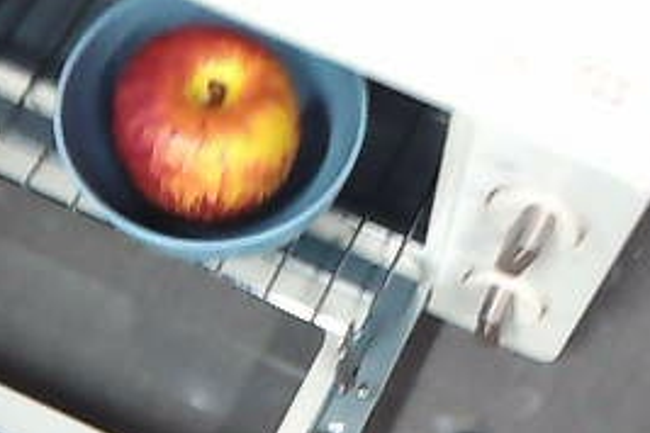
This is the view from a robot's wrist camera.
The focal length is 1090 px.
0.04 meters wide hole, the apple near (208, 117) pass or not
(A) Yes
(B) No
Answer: (B)
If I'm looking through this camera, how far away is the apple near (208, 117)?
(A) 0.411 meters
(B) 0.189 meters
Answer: (A)
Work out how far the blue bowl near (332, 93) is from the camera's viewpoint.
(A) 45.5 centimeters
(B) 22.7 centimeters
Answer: (A)
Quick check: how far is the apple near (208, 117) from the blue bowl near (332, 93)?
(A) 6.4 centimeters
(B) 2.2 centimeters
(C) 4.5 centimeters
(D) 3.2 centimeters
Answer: (A)
